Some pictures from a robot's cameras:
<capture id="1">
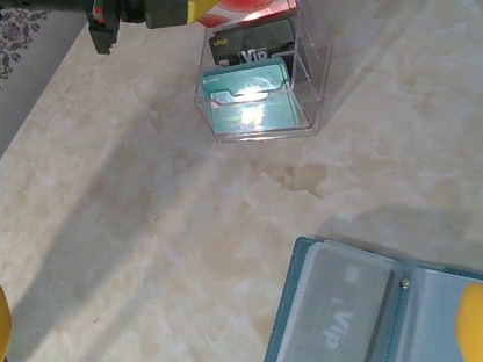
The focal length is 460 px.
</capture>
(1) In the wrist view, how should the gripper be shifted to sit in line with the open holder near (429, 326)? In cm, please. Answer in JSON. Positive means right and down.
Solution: {"right_cm": 11, "down_cm": 14}
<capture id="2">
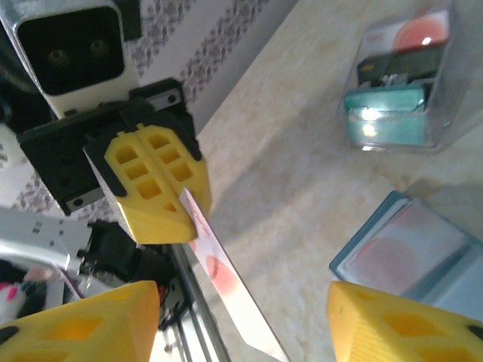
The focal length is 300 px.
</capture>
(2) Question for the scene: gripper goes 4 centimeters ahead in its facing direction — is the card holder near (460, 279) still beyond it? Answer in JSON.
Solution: {"value": true}
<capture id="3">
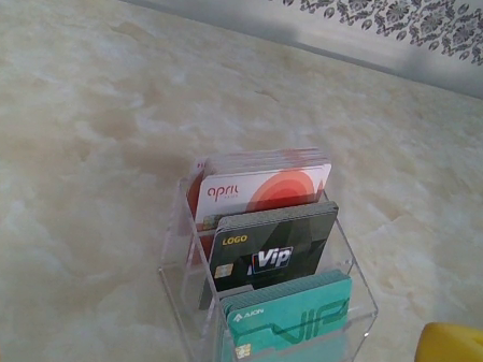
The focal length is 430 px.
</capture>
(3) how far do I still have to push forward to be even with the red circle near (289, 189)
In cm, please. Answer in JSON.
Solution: {"value_cm": 16}
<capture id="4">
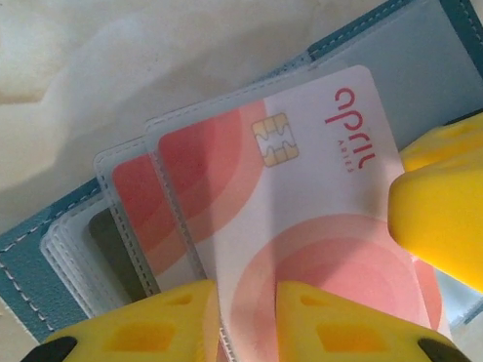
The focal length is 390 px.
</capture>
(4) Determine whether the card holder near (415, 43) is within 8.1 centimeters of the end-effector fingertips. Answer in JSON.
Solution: {"value": false}
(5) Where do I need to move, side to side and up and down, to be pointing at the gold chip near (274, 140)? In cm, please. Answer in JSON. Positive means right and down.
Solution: {"right_cm": 1, "down_cm": -4}
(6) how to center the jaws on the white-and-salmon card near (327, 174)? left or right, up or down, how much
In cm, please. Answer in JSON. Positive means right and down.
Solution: {"right_cm": 2, "down_cm": -3}
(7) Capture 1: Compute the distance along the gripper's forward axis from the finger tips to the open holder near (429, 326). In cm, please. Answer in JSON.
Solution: {"value_cm": 11}
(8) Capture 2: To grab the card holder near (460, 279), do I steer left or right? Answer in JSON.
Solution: {"value": "right"}
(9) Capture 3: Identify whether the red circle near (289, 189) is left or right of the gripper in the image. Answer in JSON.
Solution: {"value": "right"}
